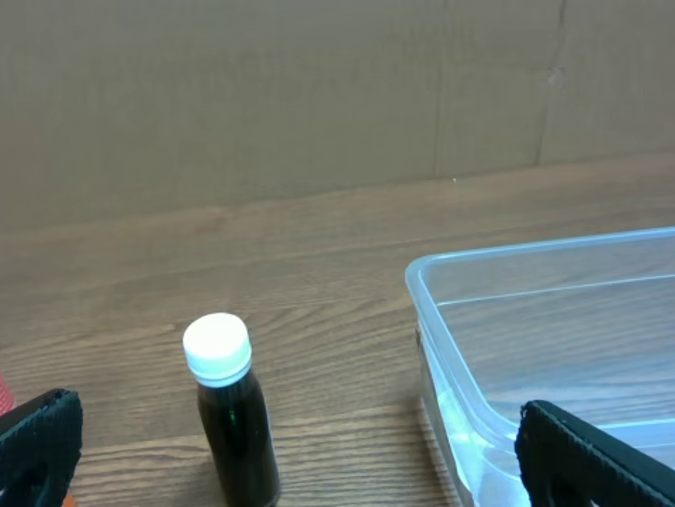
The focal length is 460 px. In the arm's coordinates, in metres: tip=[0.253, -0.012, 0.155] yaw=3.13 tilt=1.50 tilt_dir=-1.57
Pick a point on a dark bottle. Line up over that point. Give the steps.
Dark bottle: pixel (217, 338)
Where the gripper would land: below the picture
Offset right in the picture ~ -0.042 m
Offset up in the picture ~ 0.095 m
Picture right, in the arm's axes = (cos(yaw), sin(yaw)) = (cos(3.13), sin(3.13)) = (-1.000, 0.012)
Picture up, in the arm's axes = (-sin(yaw), cos(yaw)) = (-0.012, -1.000)
Move = offset right * picture right + offset up * picture up = -0.042 * (-1.000, 0.012) + 0.095 * (-0.012, -1.000) = (0.041, -0.096) m
Target = tip + move = (0.253, -0.012) + (0.041, -0.096) = (0.294, -0.108) m
Length of the move = sqrt(0.041**2 + (-0.096)**2) = 0.104 m
Already lined up (within 0.02 m)? 0.104 >= 0.02, so no
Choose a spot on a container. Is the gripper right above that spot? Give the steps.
Container: pixel (592, 324)
Where the gripper would land: below the picture
Offset right in the picture ~ 0.184 m
Offset up in the picture ~ 0.172 m
Picture right, in the arm's axes = (cos(yaw), sin(yaw)) = (cos(3.13), sin(3.13)) = (-1.000, 0.012)
Picture up, in the arm's axes = (-sin(yaw), cos(yaw)) = (-0.012, -1.000)
Move = offset right * picture right + offset up * picture up = 0.184 * (-1.000, 0.012) + 0.172 * (-0.012, -1.000) = (-0.186, -0.170) m
Target = tip + move = (0.253, -0.012) + (-0.186, -0.170) = (0.067, -0.182) m
Length of the move = sqrt((-0.186)**2 + (-0.170)**2) = 0.252 m
Lined up (within 0.02 m)? 0.252 >= 0.02, so no
